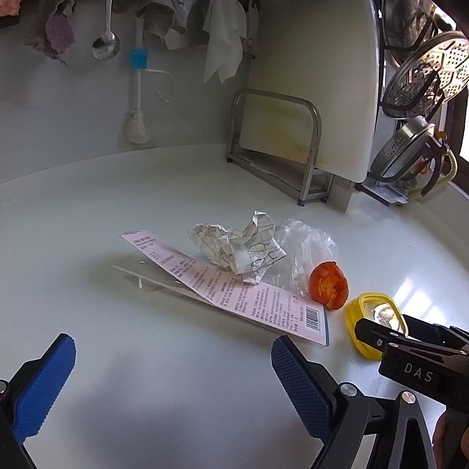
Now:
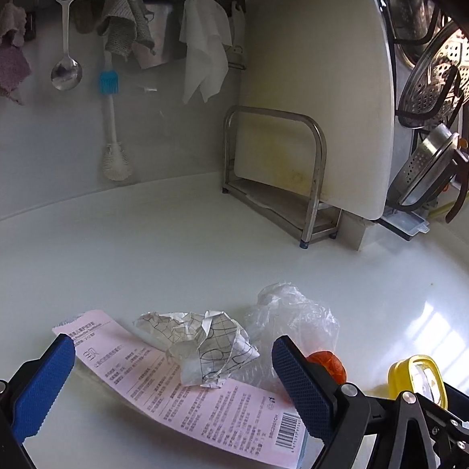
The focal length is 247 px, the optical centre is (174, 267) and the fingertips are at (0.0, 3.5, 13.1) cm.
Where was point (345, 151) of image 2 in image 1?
[336, 129]
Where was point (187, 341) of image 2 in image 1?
[237, 238]
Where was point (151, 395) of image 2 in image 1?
[206, 288]
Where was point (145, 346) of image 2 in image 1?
[190, 259]
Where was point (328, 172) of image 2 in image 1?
[322, 145]
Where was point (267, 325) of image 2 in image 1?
[285, 242]
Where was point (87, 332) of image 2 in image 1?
[147, 242]
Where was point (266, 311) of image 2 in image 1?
[283, 233]
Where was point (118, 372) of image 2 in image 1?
[178, 270]
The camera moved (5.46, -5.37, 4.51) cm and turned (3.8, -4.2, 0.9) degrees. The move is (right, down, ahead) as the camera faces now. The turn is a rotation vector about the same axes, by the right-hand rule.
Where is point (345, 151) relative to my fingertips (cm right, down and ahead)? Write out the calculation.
Match in image 1: (336, 129)
Lens distortion: too large to triangulate
Depth by eye ≈ 19.9 cm
Right of the camera ≈ 18.6 cm
Down from the camera ≈ -12.6 cm
Offset = (right, down, depth) - fingertips = (18.6, -12.6, 19.9) - (0.0, 3.5, 13.1) = (18.6, -16.1, 6.8) cm
Between the fingers? no
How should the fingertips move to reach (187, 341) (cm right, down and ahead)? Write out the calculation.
Match in image 1: (237, 238)
Lens distortion: small
With the camera's turn undone = (237, 238) rotated by (-3.8, 4.2, -0.9) degrees = (256, 253)
Disparity in y = 253 - 341 = -88 px
Pixels from centre = 253 - 267 = -14 px
Depth = (focal length · move down - pixels from centre · move ahead) / disparity = (247 · (-5.37) - (-14) · 4.51) / (-88) = (-1326.39 - (-63.14)) / (-88) = -1263.25 / (-88) = 14.4 cm
Right of the camera = (x - centre x) · depth / focal length = (187 - 174) · 14.4 / 247 = 0.8 cm
Down from the camera = (y - centre y) · depth / focal length = (341 - 267) · 14.4 / 247 = 4.3 cm
Offset = (right, down, depth) - fingertips = (0.8, 4.3, 14.4) - (0.0, 3.5, 13.1) = (0.8, 0.8, 1.3) cm
Between the fingers? maybe
